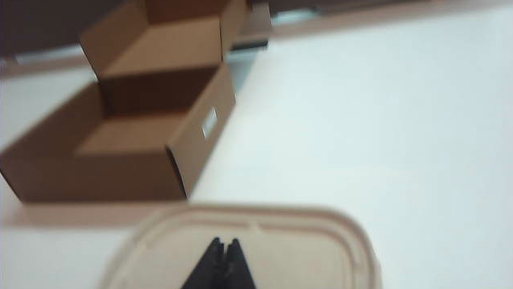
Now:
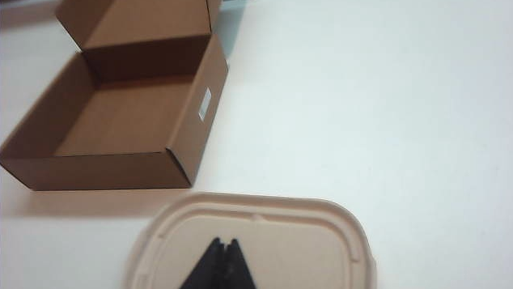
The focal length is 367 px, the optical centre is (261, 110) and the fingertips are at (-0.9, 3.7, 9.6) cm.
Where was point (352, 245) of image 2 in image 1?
[354, 251]
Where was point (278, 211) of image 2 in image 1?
[279, 220]
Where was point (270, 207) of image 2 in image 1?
[270, 216]
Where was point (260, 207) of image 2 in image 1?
[259, 216]
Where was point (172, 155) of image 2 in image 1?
[172, 157]
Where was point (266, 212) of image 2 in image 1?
[266, 221]
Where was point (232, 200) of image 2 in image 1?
[231, 210]
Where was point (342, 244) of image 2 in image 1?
[344, 251]
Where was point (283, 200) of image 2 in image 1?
[284, 209]
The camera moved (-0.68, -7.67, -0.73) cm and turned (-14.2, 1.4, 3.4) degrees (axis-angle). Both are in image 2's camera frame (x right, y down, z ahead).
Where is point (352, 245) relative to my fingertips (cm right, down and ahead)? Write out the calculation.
Match in image 1: (354, 251)
Lens distortion: small
Without the rotation = (354, 251) rotated by (14.2, -1.4, -3.4) degrees = (344, 148)
Parallax in y = 148 - 245 = -97 px
Pixels from centre = 148 - 110 = 38 px
Depth = (focal length * move down - pixels from centre * move ahead) / parallax = (367 * (-7.67) - 38 * (-0.73)) / (-97) = (-2814.89 - (-27.74)) / (-97) = -2787.15 / (-97) = 28.7 cm
Right of the camera = (x - centre x) * depth / focal length = (352 - 261) * 28.7 / 367 = 7.1 cm
Down from the camera = (y - centre y) * depth / focal length = (245 - 110) * 28.7 / 367 = 10.6 cm
Offset = (right, down, depth) - fingertips = (7.1, 10.6, 28.7) - (-0.9, 3.7, 9.6) = (8.0, 6.9, 19.1) cm
Would closing now pinch that exact spot? no
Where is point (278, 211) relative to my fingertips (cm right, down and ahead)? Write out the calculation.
Match in image 1: (279, 220)
Lens distortion: small
Without the rotation = (279, 220) rotated by (14.2, -1.4, -3.4) degrees = (273, 125)
Parallax in y = 125 - 211 = -86 px
Pixels from centre = 125 - 110 = 15 px
Depth = (focal length * move down - pixels from centre * move ahead) / parallax = (367 * (-7.67) - 15 * (-0.73)) / (-86) = (-2814.89 - (-10.95)) / (-86) = -2803.94 / (-86) = 32.6 cm
Right of the camera = (x - centre x) * depth / focal length = (278 - 261) * 32.6 / 367 = 1.5 cm
Down from the camera = (y - centre y) * depth / focal length = (211 - 110) * 32.6 / 367 = 9.0 cm
Offset = (right, down, depth) - fingertips = (1.5, 9.0, 32.6) - (-0.9, 3.7, 9.6) = (2.4, 5.3, 23.0) cm
Would closing now pinch that exact spot? no
